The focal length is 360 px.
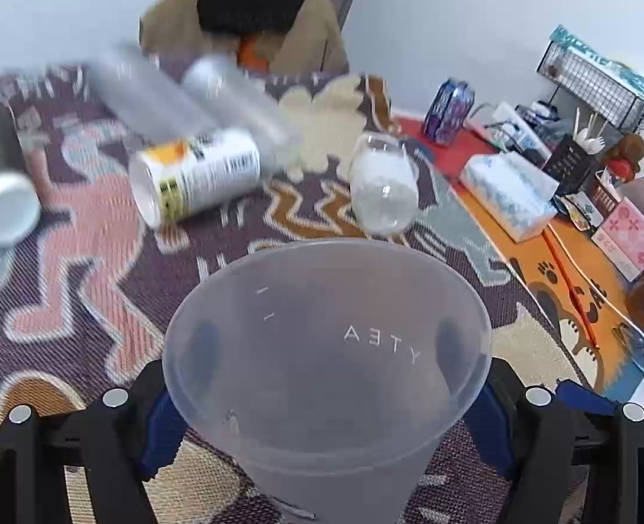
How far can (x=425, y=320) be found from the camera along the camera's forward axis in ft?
0.388

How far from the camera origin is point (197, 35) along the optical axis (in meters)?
0.814

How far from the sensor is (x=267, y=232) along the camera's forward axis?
329 millimetres

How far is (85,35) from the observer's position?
1139 mm

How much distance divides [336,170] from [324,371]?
330 mm

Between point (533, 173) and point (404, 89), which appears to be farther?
point (404, 89)

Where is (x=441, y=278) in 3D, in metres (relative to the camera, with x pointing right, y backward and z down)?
(0.037, -0.110, 0.005)

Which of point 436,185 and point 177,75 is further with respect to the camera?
point 436,185

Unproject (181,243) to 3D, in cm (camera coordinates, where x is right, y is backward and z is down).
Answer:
(-11.8, -28.9, -1.4)

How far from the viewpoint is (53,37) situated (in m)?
1.058

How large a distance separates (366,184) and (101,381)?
282 mm

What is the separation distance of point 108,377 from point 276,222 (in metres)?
0.205

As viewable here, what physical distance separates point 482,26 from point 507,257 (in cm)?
96.2

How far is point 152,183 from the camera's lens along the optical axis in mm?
248

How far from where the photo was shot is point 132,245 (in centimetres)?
27.1

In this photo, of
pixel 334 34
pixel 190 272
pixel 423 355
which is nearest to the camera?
pixel 423 355

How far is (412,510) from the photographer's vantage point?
0.656 feet

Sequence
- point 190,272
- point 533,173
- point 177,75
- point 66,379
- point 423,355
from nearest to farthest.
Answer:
point 423,355 < point 66,379 < point 190,272 < point 177,75 < point 533,173

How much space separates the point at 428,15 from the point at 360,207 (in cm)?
123.9

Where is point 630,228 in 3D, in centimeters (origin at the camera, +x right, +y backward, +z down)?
(59.5, -51.3, -4.8)

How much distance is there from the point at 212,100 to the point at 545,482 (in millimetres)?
410

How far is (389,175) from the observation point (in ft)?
1.121

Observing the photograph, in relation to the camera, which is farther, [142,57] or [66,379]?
[142,57]
